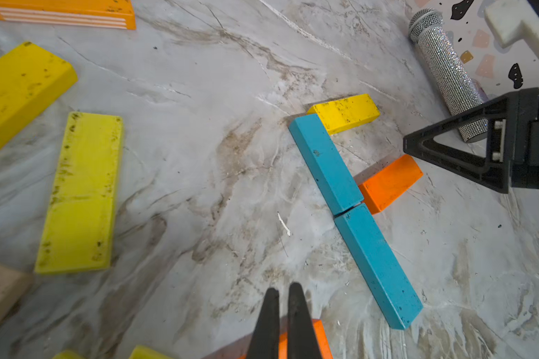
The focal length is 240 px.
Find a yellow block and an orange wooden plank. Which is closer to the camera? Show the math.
Yellow block: pixel (76, 238), depth ~ 12.3 cm
Orange wooden plank: pixel (383, 188), depth ~ 22.5 cm
Compare the depths: 12.3 < 22.5
Answer: yellow block
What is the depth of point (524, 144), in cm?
15.6
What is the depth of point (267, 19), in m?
0.284
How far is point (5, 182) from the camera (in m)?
0.132
